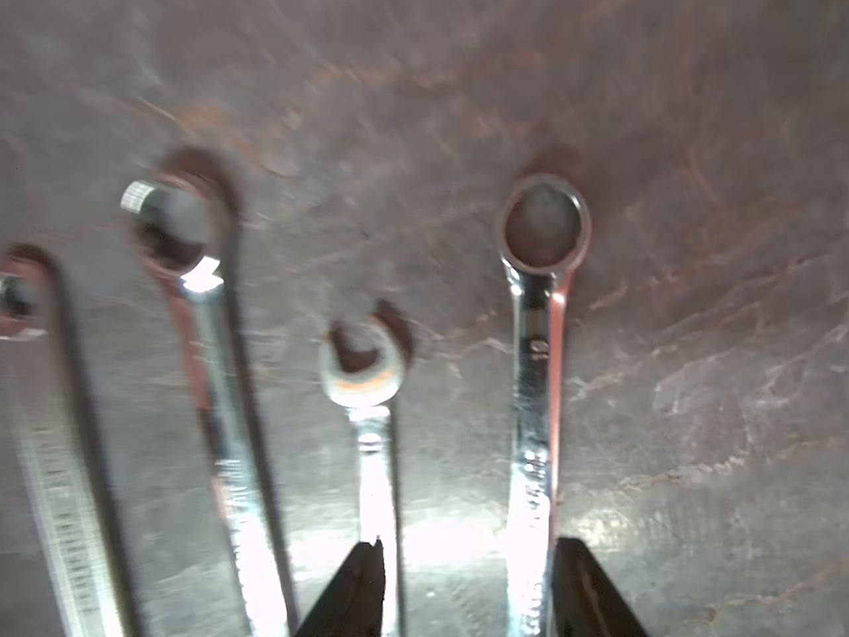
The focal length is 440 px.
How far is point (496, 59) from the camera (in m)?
0.14
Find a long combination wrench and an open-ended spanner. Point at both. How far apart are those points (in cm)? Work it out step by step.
Long combination wrench: at (19, 291), depth ≈ 16.4 cm
Open-ended spanner: at (362, 390), depth ≈ 15.3 cm
Offset in the image plane ≈ 13.3 cm
Depth offset = 16.4 − 15.3 = 1.1 cm
Straight-line distance = √(offset in the image plane² + depth offset²) = √(13.3² + 1.1²) = 13.3 cm
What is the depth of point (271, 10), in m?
0.14
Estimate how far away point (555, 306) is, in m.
0.15
